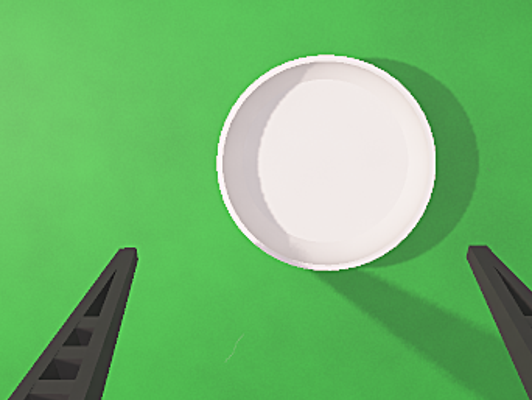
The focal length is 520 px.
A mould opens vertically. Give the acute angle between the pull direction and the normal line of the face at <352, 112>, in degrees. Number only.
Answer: 0
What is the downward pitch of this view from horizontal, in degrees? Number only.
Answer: 77
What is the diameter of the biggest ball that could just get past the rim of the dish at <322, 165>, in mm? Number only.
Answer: 66
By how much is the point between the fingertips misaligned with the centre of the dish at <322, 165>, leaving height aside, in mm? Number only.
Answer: 24
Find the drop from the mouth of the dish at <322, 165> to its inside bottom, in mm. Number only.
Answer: 10
